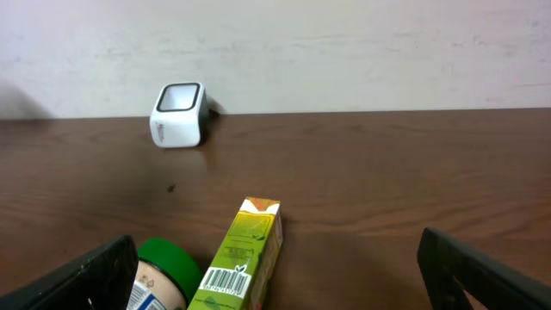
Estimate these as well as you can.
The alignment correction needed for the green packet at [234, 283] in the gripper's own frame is 0.03 meters to the left and 0.10 meters down.
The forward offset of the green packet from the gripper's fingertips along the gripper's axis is 0.07 meters.
